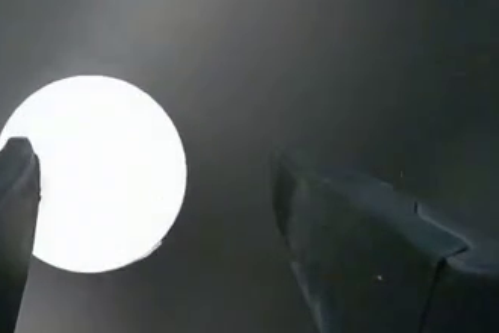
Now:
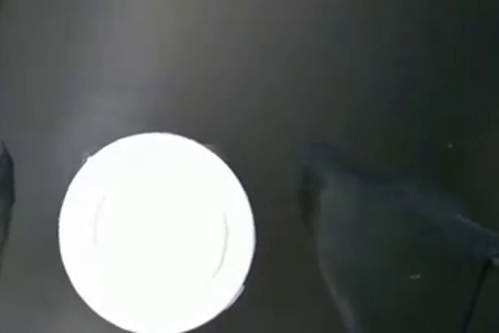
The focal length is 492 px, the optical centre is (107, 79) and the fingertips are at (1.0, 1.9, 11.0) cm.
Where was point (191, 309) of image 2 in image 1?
[119, 250]
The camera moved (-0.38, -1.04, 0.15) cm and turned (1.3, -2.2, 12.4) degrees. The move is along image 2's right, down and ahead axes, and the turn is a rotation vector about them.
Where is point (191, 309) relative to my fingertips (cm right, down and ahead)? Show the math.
In image 1: (119, 250)
Lens distortion: small
With the camera's turn undone = (119, 250) rotated by (-1.3, 2.2, -12.4) degrees = (176, 254)
Parallax in y = 254 − 309 = -55 px
Pixels from centre = 254 − 79 = 175 px
Depth = (focal length × move down − pixels from centre × move ahead) ÷ parallax = (492 × (-1.04) − 175 × 0.15) ÷ (-55) = (-511.68 − 26.25) ÷ (-55) = -537.93 ÷ (-55) = 9.8 cm
Right of the camera = (x − centre x) × depth ÷ focal length = (191 − 107) × 9.8 ÷ 492 = 1.7 cm
Down from the camera = (y − centre y) × depth ÷ focal length = (309 − 79) × 9.8 ÷ 492 = 4.6 cm
From the fingertips = (right, down, depth) − fingertips = (1.7, 4.6, 9.8) − (1.0, 1.9, 11.0) = (0.7, 2.7, -1.2) cm
Between the fingers? no
